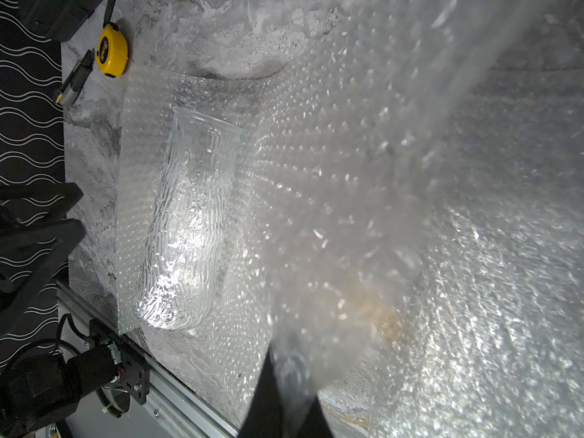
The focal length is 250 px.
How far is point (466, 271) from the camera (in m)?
0.17
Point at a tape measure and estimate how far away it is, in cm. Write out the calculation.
Position in the image: (112, 49)
Opposite edges: (100, 35), (126, 41)
Size in pixels = √((126 - 100)² + (41 - 35)²) = 27 px
True size ≈ 4.1 cm
Distance = focal length × true size / size in pixels = 250 × 4.1 / 27 = 38.0 cm
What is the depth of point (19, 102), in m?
0.51
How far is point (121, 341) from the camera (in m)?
0.43
